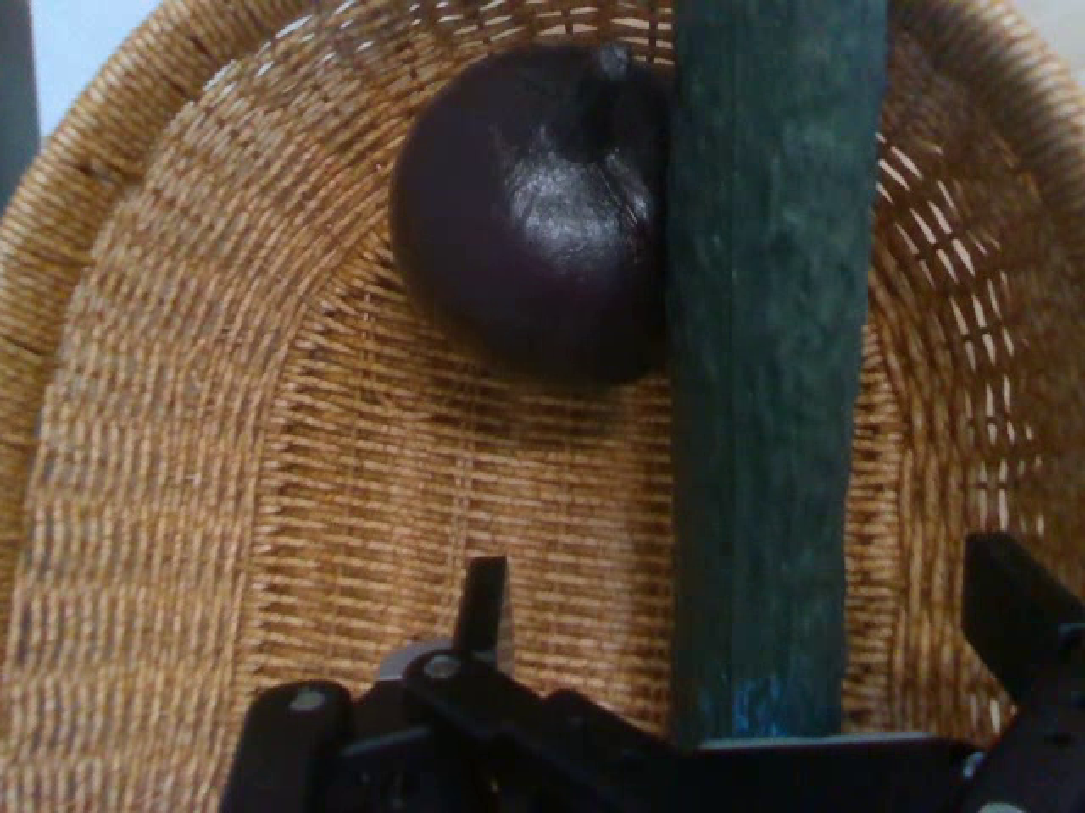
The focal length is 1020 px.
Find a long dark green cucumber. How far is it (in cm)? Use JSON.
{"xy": [762, 339], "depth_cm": 18.6}
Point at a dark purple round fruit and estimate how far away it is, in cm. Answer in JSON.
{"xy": [534, 204], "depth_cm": 20.6}
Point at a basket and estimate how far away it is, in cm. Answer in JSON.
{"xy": [204, 507], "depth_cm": 26.8}
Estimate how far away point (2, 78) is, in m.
0.340
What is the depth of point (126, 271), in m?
0.255
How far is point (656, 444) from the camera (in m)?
0.260
